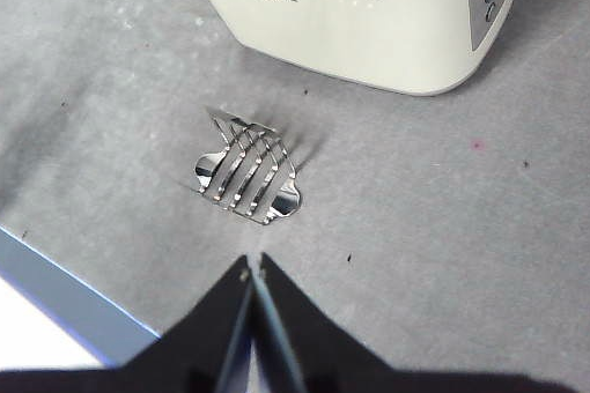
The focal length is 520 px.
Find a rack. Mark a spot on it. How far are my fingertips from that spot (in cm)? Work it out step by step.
Where the fingertips would meet: at (258, 292), depth ≈ 12.3 cm
Rack: at (248, 173), depth ≈ 47.7 cm
Forward = object depth - fingertip depth = 47.7 - 12.3 = 35.4 cm
Right of the fingertips ≈ -0.7 cm
Down from the fingertips ≈ -2.3 cm
Straight-line distance = √(forward² + right² + down²) = √(35.4² + (-0.7)² + (-2.3)²) = 35.5 cm
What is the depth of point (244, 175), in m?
0.480
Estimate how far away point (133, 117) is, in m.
0.565
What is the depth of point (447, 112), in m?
0.428
